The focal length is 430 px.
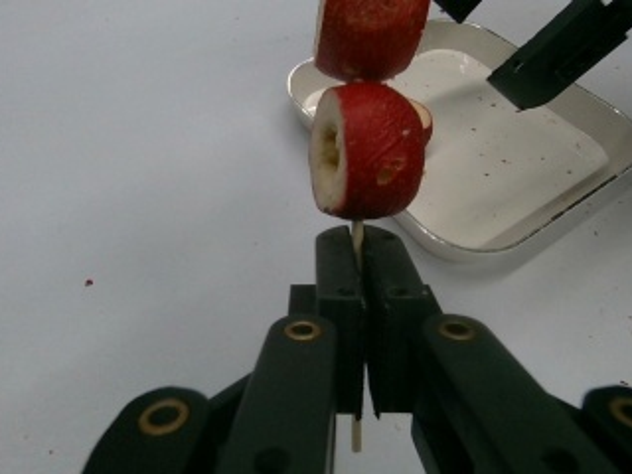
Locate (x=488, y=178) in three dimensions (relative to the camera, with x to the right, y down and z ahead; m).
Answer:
(0.087, -0.030, 0.218)

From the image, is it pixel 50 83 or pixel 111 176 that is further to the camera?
pixel 50 83

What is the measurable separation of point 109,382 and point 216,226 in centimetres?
7.6

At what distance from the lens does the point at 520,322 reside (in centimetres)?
17.4

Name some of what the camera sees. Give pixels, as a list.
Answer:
- skewer (356, 237)

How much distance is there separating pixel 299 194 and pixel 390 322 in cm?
13.8

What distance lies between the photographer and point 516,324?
0.174 meters

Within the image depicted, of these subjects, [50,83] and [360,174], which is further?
[50,83]

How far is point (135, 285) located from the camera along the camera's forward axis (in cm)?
17.2

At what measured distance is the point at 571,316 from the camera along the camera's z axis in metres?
0.177

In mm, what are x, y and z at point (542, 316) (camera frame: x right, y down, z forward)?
(93, 33, 176)

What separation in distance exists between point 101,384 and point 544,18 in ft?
1.241

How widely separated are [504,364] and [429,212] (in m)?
0.146

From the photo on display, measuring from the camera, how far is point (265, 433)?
5.1cm

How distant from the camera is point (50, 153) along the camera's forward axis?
0.211 m

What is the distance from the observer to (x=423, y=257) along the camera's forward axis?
0.190m

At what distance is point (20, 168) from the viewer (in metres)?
0.203

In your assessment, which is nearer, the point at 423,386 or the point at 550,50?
the point at 423,386
